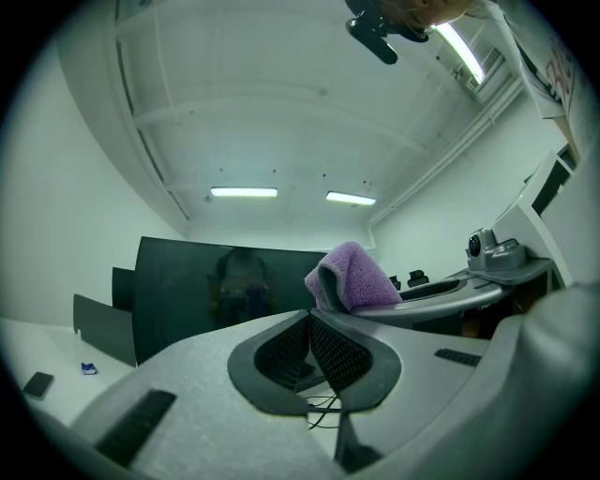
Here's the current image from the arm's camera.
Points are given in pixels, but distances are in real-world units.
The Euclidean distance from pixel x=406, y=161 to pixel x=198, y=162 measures 4.33 m.
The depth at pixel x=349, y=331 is 0.07 m.
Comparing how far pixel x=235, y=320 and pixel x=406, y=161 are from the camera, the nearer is pixel x=235, y=320.
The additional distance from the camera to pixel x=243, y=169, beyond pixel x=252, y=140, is 0.48 m.
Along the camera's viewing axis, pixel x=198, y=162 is 2.15 m out.
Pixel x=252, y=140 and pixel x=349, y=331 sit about 2.77 m from each other.
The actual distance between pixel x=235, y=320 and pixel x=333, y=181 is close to 3.28 m.
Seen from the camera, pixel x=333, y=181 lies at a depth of 3.06 m.
